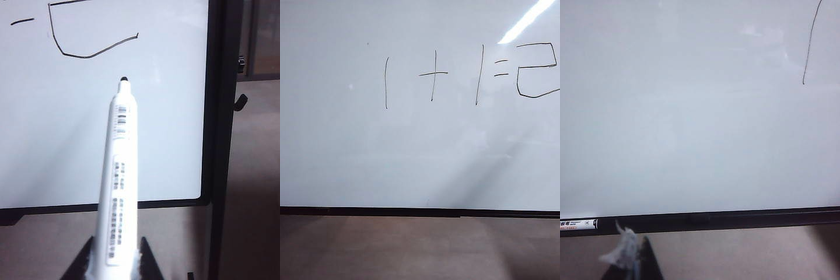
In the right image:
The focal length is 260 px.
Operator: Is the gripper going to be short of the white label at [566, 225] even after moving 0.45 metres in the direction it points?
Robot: Nope
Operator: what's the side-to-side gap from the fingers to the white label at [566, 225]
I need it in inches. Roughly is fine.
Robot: 6 inches left, roughly.
